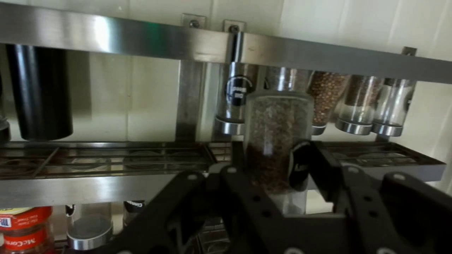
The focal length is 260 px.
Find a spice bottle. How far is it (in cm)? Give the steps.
Position in the image: (354, 122)
Edge pixels: (344, 100), (374, 107)
Apparent size = sqrt((374 - 344)^2 + (107 - 100)^2) = 31 px
Real size: about 3.7 cm
Depth = focal length * real size / apparent size = 260 * 3.7 / 31 = 31.0 cm
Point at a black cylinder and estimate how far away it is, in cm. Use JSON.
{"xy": [38, 70], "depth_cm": 19.6}
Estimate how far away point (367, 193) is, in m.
0.10
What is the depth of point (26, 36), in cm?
16.9
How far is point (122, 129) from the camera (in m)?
0.29
